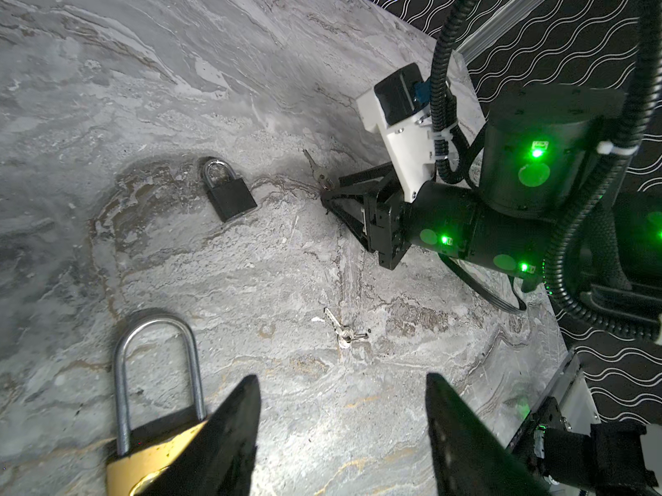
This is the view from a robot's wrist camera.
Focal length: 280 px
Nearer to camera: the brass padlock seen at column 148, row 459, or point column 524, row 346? the brass padlock seen at column 148, row 459
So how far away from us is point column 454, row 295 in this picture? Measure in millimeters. 407 millimeters
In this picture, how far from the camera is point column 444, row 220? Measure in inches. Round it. 9 inches
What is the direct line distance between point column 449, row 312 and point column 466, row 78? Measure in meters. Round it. 0.57 meters
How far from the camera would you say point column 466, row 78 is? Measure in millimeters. 650 millimeters
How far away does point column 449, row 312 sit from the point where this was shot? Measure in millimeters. 392 millimeters
